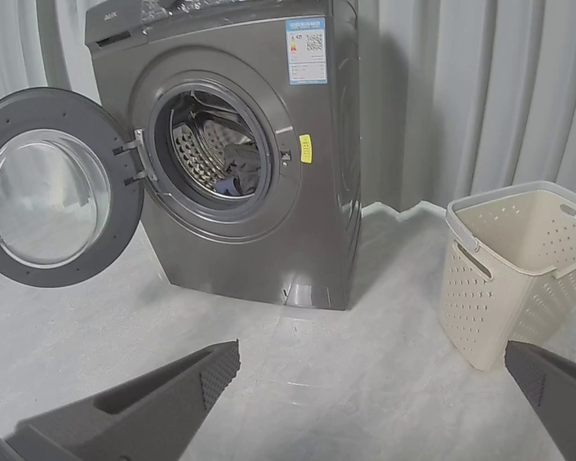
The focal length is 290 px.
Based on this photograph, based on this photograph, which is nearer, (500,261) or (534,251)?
(500,261)

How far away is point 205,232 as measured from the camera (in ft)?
2.509

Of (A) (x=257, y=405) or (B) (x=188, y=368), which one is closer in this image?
(B) (x=188, y=368)

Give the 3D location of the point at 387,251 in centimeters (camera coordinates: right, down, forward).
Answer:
(34.5, 7.6, 97.0)

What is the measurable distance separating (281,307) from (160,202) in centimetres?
44.1

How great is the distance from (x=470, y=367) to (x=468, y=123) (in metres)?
0.820

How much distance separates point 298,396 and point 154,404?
0.644m

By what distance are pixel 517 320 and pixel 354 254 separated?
0.520m

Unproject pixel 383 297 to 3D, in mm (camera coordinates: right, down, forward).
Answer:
(270, 201, 804)

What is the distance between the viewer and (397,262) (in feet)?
2.994

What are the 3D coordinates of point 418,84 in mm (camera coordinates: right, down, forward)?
(434, -510, 844)

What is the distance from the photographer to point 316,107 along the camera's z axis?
1.564 ft

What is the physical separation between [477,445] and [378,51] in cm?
114.2

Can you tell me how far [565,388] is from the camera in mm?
51

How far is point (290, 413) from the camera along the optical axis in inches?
23.29

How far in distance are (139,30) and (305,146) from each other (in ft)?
1.396

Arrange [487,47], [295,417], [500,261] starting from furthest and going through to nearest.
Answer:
[487,47] > [295,417] > [500,261]

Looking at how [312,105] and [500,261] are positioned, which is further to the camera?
[312,105]

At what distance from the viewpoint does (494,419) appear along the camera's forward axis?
449 millimetres

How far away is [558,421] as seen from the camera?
0.053m

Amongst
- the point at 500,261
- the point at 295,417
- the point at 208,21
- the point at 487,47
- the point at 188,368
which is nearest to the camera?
the point at 188,368

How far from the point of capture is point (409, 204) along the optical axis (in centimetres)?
112.1

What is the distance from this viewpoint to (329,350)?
2.302 feet
